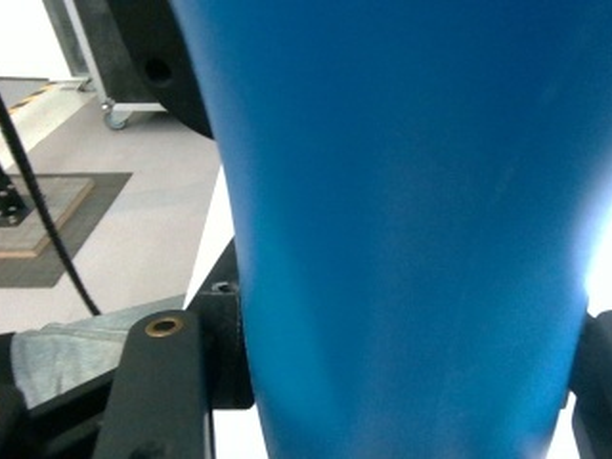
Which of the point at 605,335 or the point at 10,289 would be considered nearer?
the point at 605,335

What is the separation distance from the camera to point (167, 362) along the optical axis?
0.219 ft

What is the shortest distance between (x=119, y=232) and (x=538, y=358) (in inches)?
54.43

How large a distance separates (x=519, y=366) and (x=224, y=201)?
0.281 metres

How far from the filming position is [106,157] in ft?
5.511

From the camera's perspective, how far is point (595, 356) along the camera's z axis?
0.067 m

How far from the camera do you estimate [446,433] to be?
0.210 feet

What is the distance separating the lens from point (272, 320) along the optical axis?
2.46 inches

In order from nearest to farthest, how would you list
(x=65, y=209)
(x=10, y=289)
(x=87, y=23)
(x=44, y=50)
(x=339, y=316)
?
1. (x=339, y=316)
2. (x=10, y=289)
3. (x=65, y=209)
4. (x=87, y=23)
5. (x=44, y=50)

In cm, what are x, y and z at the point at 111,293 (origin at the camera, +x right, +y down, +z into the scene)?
(-50.0, 16.6, 110.8)

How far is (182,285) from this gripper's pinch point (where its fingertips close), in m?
1.063

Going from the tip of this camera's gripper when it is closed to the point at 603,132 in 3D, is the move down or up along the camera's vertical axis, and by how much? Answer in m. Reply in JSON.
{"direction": "up", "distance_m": 0.016}

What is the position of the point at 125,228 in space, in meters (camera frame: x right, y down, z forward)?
(-0.555, -0.003, 1.321)

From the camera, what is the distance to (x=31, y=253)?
4.086ft

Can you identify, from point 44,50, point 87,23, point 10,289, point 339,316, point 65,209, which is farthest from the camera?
point 44,50

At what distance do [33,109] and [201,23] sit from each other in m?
2.484

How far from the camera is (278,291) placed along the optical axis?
58mm

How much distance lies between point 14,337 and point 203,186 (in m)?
1.177

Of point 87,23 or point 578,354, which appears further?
point 87,23

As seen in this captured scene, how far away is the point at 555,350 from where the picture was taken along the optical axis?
0.061m

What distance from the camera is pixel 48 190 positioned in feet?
4.831

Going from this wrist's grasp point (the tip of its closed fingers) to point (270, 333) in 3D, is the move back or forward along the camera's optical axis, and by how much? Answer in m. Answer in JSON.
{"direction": "back", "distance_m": 0.047}

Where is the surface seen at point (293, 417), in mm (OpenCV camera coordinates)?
(-2, 32, 70)

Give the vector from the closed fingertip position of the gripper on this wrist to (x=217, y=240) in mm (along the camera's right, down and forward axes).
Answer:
(-76, 1, 176)

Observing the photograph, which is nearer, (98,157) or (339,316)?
(339,316)

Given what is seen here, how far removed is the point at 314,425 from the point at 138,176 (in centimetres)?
161.7
